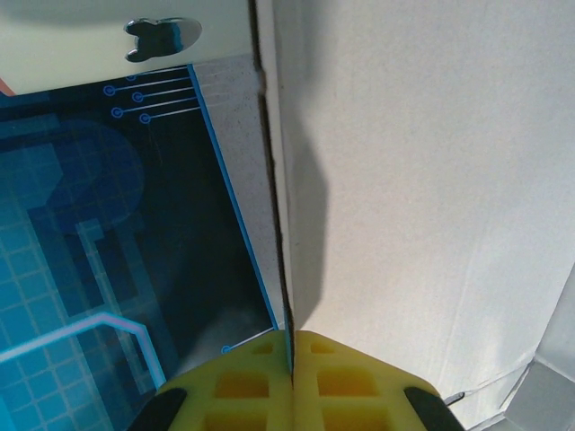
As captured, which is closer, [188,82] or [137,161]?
[137,161]

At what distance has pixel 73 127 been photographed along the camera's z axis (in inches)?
21.48

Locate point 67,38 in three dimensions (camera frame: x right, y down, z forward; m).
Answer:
(-0.100, -0.082, 0.157)

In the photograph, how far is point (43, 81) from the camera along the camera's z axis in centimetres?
19.2

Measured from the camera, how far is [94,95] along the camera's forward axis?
0.559 m

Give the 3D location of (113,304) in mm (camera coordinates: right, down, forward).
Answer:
(-281, 137, 560)

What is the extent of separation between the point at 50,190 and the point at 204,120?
26.8 centimetres

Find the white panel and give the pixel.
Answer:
(432,180)

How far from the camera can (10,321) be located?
0.505m

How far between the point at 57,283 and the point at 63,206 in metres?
0.117

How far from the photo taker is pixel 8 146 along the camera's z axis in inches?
20.10

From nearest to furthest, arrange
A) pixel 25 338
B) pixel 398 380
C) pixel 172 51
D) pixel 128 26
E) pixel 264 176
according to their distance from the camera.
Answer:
pixel 398 380 → pixel 128 26 → pixel 172 51 → pixel 264 176 → pixel 25 338

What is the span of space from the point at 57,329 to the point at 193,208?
27.6cm

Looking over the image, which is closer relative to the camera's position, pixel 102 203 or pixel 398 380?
pixel 398 380

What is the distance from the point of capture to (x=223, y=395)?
69 millimetres

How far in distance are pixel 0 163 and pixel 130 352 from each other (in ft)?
1.130

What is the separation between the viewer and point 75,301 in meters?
0.538

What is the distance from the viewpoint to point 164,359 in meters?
0.588
